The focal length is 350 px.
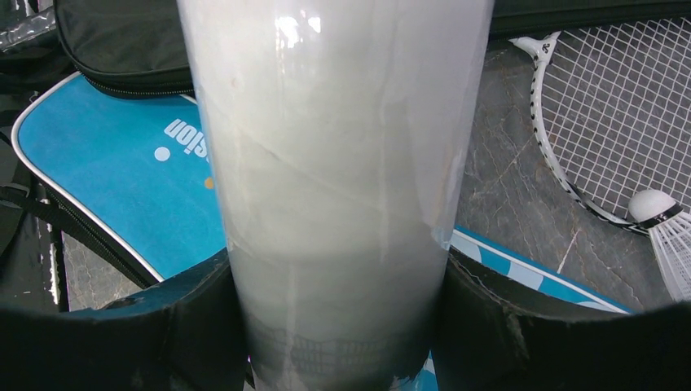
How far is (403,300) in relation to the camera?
85mm

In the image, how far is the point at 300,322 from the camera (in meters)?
0.08

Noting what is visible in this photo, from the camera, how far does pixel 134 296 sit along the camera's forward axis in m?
0.08

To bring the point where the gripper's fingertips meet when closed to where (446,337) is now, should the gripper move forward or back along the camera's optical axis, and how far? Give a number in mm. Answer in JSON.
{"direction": "back", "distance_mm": 46}

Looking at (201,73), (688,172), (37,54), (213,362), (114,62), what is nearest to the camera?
(201,73)

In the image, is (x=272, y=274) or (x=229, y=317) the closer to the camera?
(x=272, y=274)

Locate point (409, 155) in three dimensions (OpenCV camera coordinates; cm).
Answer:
(1.2, -0.8, 6.7)

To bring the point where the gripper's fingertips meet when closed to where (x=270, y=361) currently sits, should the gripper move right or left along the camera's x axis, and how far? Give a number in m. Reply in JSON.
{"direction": "left", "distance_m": 0.019}

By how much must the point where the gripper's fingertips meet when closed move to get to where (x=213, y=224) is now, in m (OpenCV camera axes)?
(-0.090, 0.003, 0.098)

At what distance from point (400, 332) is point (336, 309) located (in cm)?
2.1

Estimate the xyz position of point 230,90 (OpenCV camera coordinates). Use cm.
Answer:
(-2.0, -1.9, 6.3)

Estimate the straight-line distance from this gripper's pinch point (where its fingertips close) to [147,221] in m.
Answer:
0.16

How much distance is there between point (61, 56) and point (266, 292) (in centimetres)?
29.6

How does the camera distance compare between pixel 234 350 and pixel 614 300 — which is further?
pixel 614 300

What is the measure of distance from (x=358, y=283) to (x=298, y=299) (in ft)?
0.05

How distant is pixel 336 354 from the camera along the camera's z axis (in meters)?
0.09

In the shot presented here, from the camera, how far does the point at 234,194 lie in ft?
0.24

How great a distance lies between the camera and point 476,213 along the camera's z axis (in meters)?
0.28

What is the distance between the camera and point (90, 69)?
0.24 m

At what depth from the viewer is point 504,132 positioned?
29.3 cm

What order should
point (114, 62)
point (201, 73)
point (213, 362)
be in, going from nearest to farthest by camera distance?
point (201, 73) → point (213, 362) → point (114, 62)

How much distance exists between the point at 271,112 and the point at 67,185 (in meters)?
0.24

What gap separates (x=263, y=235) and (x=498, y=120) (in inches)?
10.74

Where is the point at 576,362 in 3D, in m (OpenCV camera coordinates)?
(0.034, 0.025, 0.052)

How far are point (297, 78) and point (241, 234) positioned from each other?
3.8 cm

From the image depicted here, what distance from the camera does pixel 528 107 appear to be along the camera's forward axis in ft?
0.97

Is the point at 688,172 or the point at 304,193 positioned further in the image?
the point at 688,172
